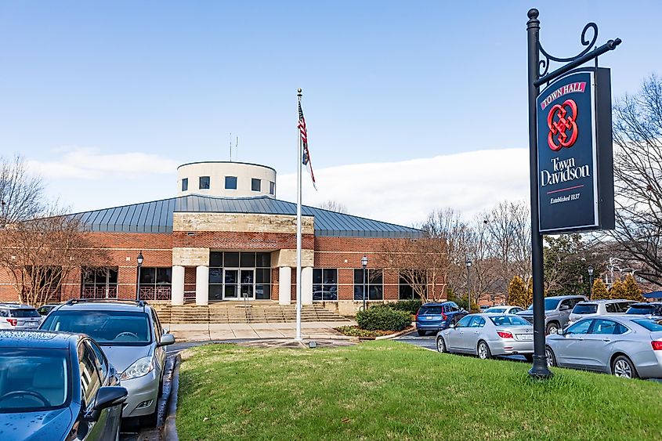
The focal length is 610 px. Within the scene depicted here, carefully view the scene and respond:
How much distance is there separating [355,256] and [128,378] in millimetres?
35924

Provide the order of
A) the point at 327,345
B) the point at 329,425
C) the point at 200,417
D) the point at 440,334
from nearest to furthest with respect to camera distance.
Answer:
the point at 329,425 < the point at 200,417 < the point at 440,334 < the point at 327,345

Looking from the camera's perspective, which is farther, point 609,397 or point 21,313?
point 21,313

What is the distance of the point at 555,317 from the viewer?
86.0ft

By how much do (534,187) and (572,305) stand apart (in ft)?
68.2

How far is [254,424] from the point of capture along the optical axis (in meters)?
7.51

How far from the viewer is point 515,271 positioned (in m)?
57.1

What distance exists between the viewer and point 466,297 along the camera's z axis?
52156 millimetres

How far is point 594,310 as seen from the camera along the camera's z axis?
24.7m

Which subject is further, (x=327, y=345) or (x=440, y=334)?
(x=327, y=345)

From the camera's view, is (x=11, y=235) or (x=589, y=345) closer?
(x=589, y=345)

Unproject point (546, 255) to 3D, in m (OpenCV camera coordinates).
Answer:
(17.78, 2.91, 50.34)

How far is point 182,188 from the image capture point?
5047 cm

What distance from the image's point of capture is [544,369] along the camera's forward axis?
7.94 metres

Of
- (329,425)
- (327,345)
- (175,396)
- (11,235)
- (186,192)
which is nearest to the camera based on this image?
(329,425)

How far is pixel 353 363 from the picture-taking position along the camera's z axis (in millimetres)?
11398

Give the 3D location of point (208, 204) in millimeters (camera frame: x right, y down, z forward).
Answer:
(-9335, -1249, 46312)

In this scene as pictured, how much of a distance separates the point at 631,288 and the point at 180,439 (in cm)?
4016

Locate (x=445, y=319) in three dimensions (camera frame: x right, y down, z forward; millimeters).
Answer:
(5377, 4641, 28688)

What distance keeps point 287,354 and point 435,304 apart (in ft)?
52.4

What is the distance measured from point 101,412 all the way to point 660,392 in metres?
6.55

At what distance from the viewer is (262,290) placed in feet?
148

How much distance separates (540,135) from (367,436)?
464 centimetres
